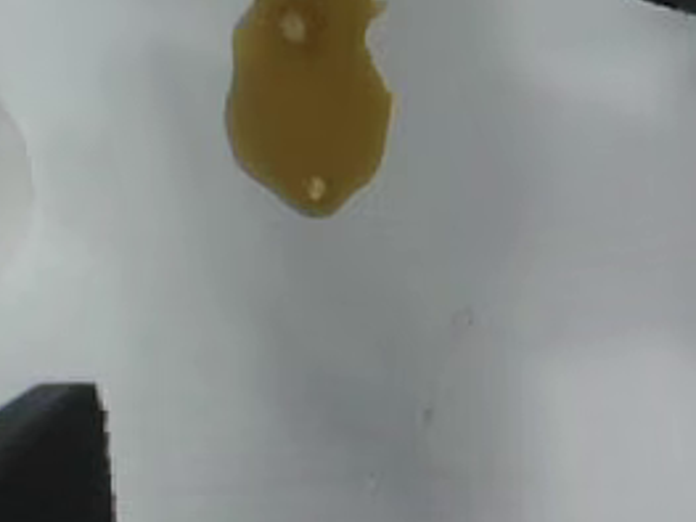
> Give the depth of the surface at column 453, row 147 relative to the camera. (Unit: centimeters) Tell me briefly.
It's 30.0 cm away.
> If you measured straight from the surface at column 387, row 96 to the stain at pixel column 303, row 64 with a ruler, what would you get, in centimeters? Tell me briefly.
It comes to 2.2 cm.
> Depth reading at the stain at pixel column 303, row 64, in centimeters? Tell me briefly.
Maybe 31.4 cm.
